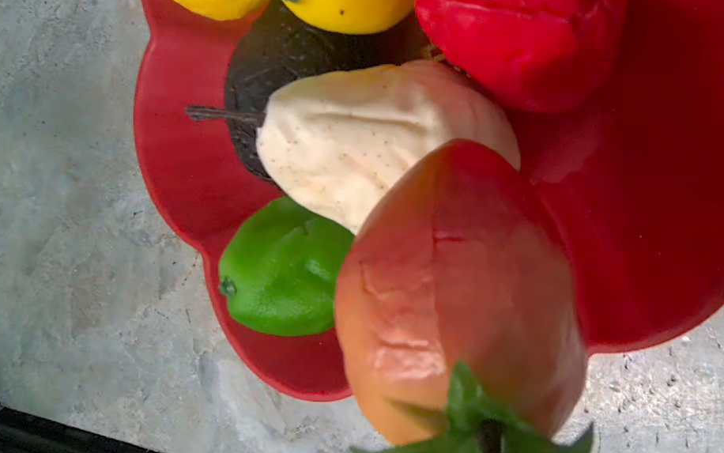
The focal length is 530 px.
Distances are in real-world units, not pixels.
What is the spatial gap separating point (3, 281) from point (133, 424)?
151mm

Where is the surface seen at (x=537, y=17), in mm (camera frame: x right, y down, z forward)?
(46, -51, 130)

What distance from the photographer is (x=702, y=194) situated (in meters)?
0.13

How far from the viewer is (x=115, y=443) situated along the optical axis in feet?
1.31

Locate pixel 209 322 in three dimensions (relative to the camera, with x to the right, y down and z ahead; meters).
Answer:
(-0.077, 0.047, 0.325)

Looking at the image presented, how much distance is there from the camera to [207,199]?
25.1cm

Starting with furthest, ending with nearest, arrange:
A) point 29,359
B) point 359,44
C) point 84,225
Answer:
1. point 29,359
2. point 84,225
3. point 359,44

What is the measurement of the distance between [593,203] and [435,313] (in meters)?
0.11

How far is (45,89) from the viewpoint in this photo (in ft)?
1.29

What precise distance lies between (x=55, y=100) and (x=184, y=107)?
0.18 m

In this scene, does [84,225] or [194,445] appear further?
[84,225]

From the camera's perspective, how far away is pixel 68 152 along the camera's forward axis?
38.6cm

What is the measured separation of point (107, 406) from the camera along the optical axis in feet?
1.28

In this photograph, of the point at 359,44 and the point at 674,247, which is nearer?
the point at 674,247

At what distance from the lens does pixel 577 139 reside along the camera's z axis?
0.18m

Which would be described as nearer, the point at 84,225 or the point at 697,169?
the point at 697,169

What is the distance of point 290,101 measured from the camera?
0.556 feet

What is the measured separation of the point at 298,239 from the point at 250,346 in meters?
0.06

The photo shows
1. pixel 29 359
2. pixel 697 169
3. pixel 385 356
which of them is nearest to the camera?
pixel 385 356

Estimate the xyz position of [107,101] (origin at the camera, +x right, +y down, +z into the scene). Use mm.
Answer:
(-143, -71, 358)

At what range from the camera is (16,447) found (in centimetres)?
44.9

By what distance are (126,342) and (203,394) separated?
6.8 centimetres

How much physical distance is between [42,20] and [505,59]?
13.71 inches
